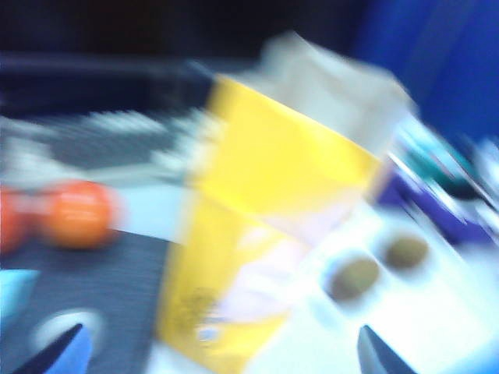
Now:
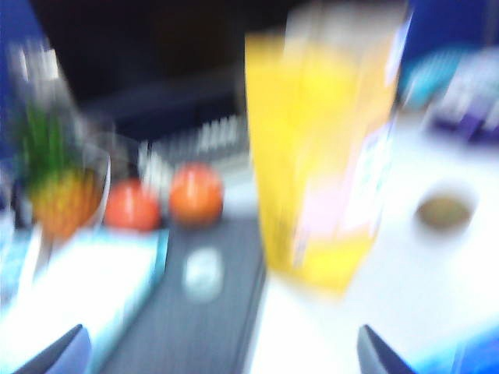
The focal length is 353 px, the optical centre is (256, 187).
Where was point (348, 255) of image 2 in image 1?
[263, 334]
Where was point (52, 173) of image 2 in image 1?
out of view
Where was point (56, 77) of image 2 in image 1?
out of view
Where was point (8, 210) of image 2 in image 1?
out of view
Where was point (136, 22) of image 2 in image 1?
out of view
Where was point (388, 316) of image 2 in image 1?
out of view
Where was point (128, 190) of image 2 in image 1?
out of view
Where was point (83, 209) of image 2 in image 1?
out of view
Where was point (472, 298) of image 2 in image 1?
out of view
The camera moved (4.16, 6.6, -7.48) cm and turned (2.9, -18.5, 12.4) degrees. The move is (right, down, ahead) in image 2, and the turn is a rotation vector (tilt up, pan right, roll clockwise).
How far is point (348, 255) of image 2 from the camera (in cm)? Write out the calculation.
Same point in image 1: (263, 334)
Lens distortion: small
With the camera's turn undone = (263, 334) rotated by (-2.9, 18.5, -12.4) degrees = (421, 349)
Disparity in y = 349 - 255 = 94 px
Pixels from centre = 349 - 187 = 162 px
Depth = (focal length * move down - pixels from centre * move ahead) / disparity = (353 * 6.6 - 162 * (-7.48)) / 94 = (2329.8 - (-1211.76)) / 94 = 3541.56 / 94 = 37.7 cm
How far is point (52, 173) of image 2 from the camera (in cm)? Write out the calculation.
Same point in image 1: out of view, so can't triangulate
Depth ~ 50.7 cm
